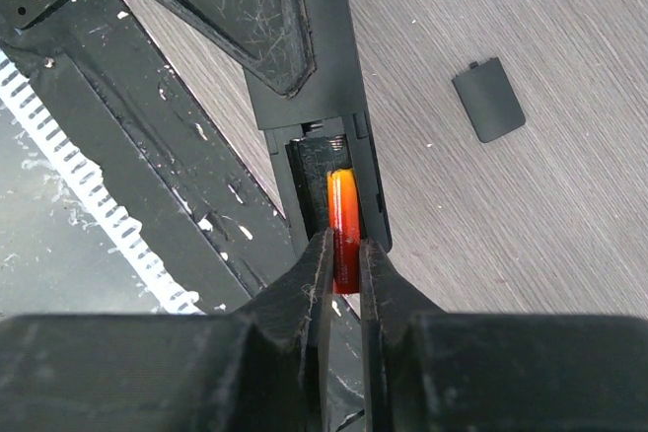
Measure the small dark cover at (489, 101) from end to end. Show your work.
Physical span ~ 5.8 cm
Opposite edges: (472, 63), (505, 133)
Span in pixels = sqrt((505 - 472)**2 + (133 - 63)**2) = 77 px
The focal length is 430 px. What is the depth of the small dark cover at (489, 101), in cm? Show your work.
Distance from the camera = focal length * physical span / span in pixels = 430 * 5.8 / 77 = 32.4 cm
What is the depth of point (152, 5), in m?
0.330
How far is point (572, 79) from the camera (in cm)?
32.5
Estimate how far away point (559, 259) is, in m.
0.343
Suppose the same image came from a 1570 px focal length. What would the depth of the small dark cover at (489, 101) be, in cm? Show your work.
Distance from the camera = focal length * physical span / span in pixels = 1570 * 5.8 / 77 = 118.3 cm
